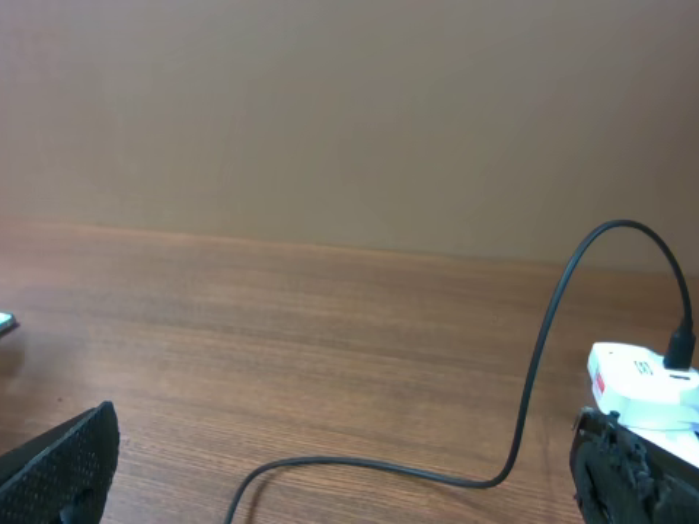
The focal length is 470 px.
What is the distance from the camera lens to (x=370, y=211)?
2.044 feet

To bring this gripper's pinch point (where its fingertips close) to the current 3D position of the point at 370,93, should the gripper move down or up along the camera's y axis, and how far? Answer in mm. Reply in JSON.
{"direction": "up", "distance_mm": 233}

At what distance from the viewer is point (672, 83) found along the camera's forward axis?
49.1cm

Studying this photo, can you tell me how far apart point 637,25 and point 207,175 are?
0.531 metres

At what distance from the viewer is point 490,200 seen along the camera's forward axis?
0.584 m

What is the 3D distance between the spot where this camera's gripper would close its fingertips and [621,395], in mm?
285

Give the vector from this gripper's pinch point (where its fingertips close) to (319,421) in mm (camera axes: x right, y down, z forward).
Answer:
(-21, 84, 257)

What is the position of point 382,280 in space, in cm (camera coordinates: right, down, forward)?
(3.9, 2.2, 56.0)

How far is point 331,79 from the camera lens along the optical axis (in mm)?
559

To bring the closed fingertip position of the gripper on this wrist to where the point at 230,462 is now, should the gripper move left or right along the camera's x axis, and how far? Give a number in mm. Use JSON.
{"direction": "left", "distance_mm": 79}

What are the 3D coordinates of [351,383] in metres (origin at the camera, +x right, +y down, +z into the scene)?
(0.002, 0.101, 0.392)

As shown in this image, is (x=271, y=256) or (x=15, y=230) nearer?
(x=271, y=256)

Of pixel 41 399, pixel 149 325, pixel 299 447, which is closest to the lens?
pixel 299 447

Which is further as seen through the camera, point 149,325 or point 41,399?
point 149,325

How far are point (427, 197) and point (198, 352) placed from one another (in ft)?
1.095

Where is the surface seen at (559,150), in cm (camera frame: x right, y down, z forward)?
(24.2, -12.8, 54.2)

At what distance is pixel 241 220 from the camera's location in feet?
2.193

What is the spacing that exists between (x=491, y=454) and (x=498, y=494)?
0.032 m

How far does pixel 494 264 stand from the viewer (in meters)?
0.598

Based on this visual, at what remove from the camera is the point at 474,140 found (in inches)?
21.91

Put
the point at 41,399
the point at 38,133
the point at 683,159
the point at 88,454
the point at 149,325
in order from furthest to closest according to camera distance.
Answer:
the point at 38,133 → the point at 683,159 → the point at 149,325 → the point at 41,399 → the point at 88,454

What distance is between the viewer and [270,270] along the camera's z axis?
1.915ft

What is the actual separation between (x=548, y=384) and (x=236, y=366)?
0.264m

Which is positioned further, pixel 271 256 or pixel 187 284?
pixel 271 256

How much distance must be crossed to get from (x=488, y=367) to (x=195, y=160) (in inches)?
18.27

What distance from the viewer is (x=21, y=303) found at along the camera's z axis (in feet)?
1.667

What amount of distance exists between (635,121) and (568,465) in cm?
38.7
